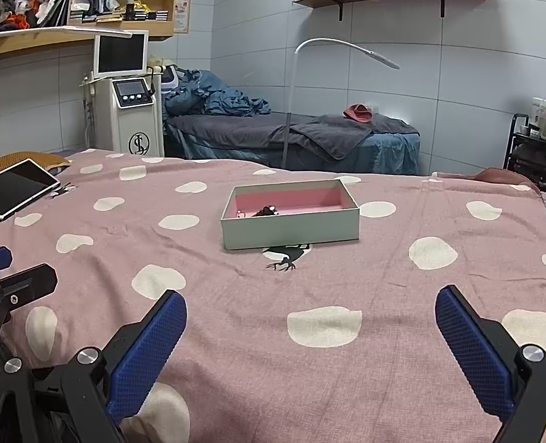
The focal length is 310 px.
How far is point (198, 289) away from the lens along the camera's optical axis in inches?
13.85

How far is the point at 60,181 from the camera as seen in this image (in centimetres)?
72.8

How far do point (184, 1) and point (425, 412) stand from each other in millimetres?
3366

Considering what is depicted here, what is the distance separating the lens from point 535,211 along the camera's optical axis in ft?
1.41

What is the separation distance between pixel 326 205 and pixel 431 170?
1.21m

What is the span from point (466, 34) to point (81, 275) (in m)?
1.70

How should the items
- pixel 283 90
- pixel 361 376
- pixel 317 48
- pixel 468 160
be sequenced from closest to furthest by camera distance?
pixel 361 376 → pixel 468 160 → pixel 317 48 → pixel 283 90

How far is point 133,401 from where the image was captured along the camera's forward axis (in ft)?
0.24

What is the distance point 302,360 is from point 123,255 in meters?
0.30

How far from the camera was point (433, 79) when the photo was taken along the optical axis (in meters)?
1.32

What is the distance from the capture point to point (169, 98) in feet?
6.64

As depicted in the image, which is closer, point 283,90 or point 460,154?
point 460,154

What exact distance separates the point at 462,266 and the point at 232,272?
11.31 inches

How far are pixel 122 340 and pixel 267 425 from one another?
15.3 centimetres

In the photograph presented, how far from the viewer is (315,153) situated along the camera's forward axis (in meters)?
1.15

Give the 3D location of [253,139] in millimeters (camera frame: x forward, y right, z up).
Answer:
(1405, -95, 375)

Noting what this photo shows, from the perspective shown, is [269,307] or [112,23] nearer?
[269,307]

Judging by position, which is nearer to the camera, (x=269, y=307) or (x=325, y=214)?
(x=269, y=307)

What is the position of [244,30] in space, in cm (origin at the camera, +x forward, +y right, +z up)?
(236.1, -29.7, 165.7)

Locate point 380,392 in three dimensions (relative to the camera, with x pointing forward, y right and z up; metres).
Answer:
(0.198, 0.075, -0.129)

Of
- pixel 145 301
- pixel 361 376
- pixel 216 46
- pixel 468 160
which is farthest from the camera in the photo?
pixel 216 46

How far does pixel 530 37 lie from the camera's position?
850mm

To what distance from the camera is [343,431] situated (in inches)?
6.88
